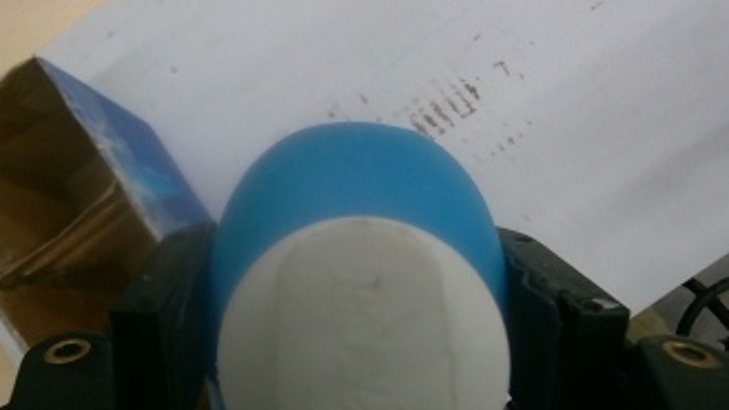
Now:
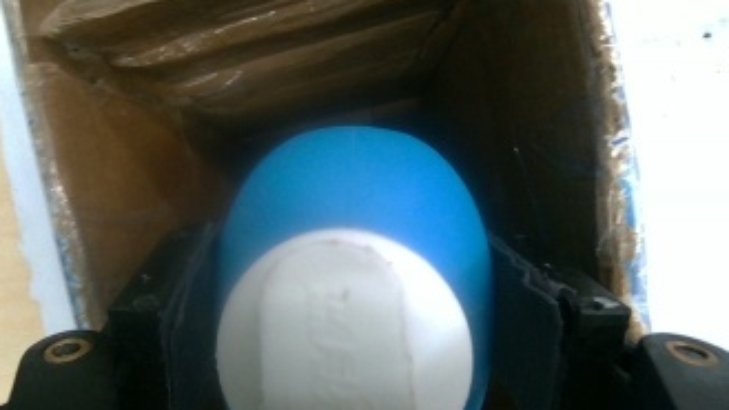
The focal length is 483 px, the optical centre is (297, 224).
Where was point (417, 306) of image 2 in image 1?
moved
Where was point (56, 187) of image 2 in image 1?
[13, 332]
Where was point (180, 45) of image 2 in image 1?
[44, 259]
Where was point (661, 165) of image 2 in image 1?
hidden
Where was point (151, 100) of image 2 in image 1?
[44, 280]
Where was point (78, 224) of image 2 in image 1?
[25, 342]
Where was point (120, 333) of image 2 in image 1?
on the gripper
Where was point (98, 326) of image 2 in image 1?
on the gripper
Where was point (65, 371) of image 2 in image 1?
on the gripper
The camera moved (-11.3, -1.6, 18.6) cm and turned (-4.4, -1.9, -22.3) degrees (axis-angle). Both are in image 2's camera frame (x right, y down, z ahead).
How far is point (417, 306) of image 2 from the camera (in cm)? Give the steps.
Same point in image 1: it moved, so can't triangulate
Estimated depth ≈ 6.7 cm
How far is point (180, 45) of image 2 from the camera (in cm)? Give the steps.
Same point in image 1: (44, 259)
Lens distortion: small
Without the rotation = (44, 259) rotated by (4.4, 1.9, 22.3) degrees = (75, 128)
Shift in x = 75 - 180 = -105 px
Pixels from centre = 75 - 297 = -222 px
Depth = (focal length × move right - pixels from centre × move ahead) / shift = (483 × (-11.3) - (-222) × 18.6) / (-105) = (-5457.9 - (-4129.2)) / (-105) = -1328.7 / (-105) = 12.7 cm
